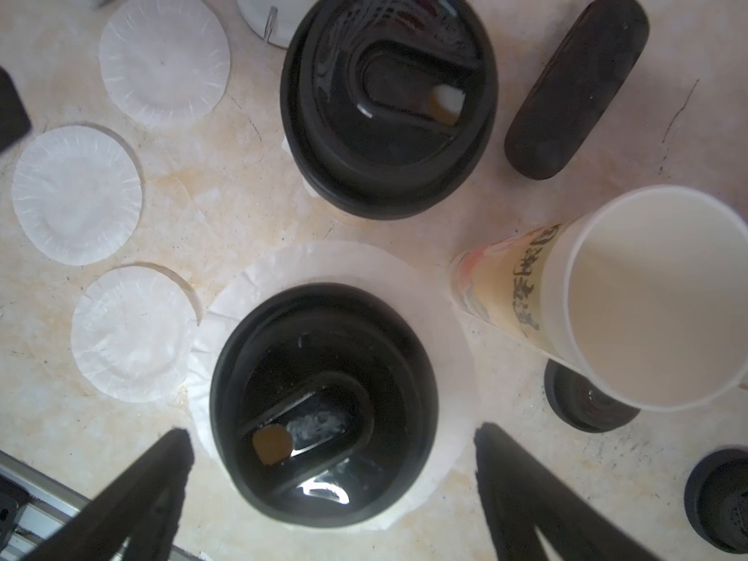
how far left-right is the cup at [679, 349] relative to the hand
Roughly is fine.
Maybe 6 inches to the right.
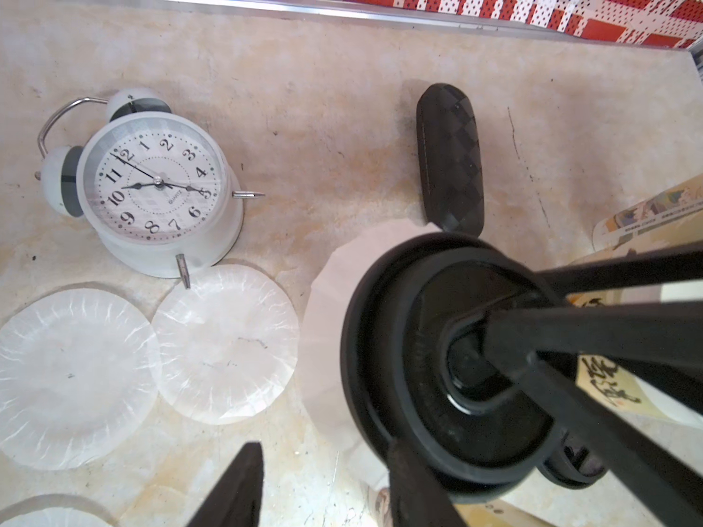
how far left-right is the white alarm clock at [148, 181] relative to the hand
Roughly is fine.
Maybe 5 inches to the left.
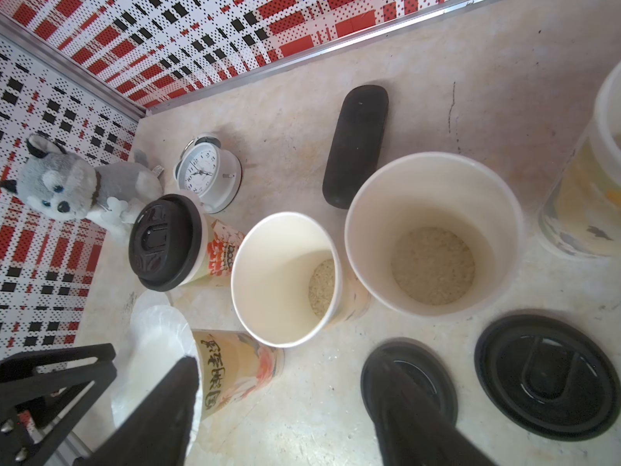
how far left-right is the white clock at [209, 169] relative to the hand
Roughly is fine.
Maybe 5 inches to the left.
